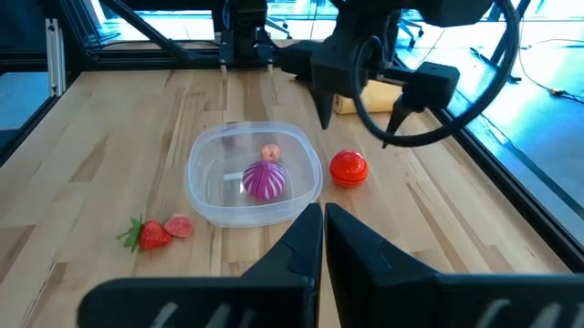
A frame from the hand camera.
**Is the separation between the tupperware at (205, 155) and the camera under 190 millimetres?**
No

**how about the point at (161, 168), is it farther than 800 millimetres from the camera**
No

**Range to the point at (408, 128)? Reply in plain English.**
In this image, the depth of the point at (408, 128) is roughly 556 millimetres.

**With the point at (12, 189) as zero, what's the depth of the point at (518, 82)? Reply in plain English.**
Behind the point at (12, 189), at a greater camera distance, sits the point at (518, 82), by 2524 millimetres.

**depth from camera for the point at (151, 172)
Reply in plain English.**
The camera depth at the point at (151, 172) is 433 millimetres.

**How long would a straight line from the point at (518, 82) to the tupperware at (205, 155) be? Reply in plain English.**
The point at (518, 82) and the tupperware at (205, 155) sit about 3493 millimetres from each other.

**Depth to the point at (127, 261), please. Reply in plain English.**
The distance between the lens and the point at (127, 261) is 327 millimetres.

